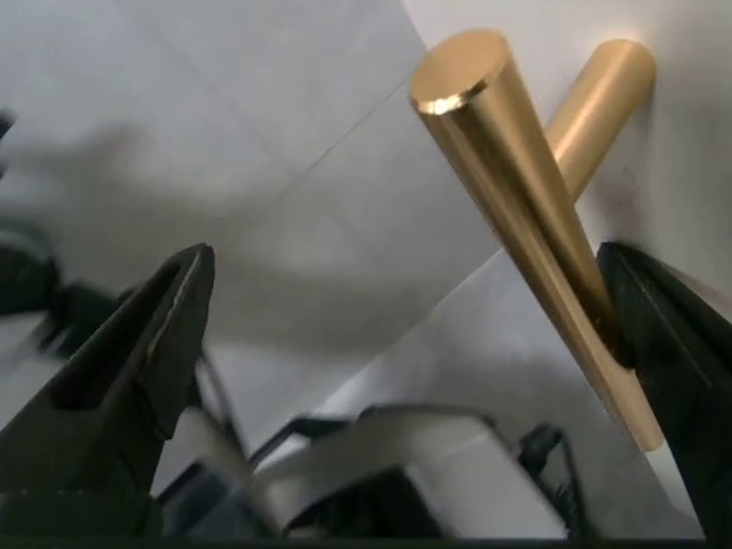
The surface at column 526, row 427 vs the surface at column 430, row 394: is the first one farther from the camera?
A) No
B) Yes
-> A
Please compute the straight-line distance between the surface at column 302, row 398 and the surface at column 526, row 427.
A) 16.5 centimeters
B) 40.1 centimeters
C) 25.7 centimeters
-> B
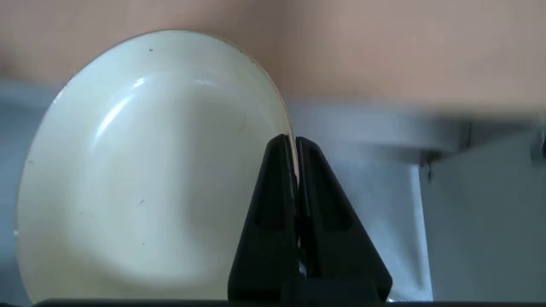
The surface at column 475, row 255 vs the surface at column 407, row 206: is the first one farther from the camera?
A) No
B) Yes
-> A
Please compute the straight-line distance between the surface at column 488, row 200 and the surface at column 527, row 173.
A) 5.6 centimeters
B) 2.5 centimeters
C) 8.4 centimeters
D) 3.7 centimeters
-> C
